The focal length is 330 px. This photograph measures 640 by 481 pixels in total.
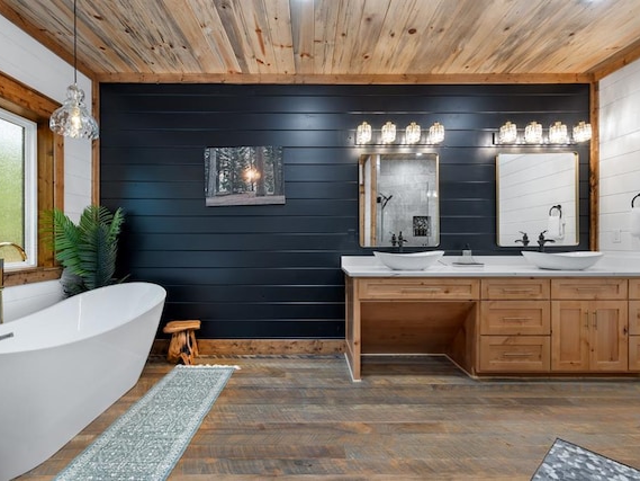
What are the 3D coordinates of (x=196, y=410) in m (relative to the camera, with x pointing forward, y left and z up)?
(2.04, 0.78, -1.06)

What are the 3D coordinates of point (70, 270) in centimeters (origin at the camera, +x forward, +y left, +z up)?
(262, 205, -25)

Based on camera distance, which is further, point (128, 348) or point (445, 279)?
point (445, 279)

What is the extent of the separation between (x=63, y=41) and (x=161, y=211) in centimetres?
145

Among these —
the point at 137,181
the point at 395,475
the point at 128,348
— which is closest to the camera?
the point at 395,475

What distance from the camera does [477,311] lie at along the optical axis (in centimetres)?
248

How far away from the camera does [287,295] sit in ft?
9.95

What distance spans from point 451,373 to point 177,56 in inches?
134

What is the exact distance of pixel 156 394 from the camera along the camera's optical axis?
2.23 m

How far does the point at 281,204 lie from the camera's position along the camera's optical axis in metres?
3.00

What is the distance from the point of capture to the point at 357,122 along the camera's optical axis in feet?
9.95

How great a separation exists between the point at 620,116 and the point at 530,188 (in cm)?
86

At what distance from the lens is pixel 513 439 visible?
1.82m

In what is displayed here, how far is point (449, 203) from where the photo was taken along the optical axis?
3.06 m

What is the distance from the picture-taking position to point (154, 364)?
2.77 m

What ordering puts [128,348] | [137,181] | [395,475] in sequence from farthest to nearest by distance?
[137,181]
[128,348]
[395,475]

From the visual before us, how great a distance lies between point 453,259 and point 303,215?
1409mm

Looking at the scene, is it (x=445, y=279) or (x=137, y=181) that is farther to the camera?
(x=137, y=181)

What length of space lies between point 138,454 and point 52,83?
8.97 ft

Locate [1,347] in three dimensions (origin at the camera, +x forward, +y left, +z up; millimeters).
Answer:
(1810, 1814, -608)

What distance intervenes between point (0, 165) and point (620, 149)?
190 inches

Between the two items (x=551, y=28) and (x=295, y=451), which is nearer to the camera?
(x=295, y=451)

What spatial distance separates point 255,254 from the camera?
3016 millimetres
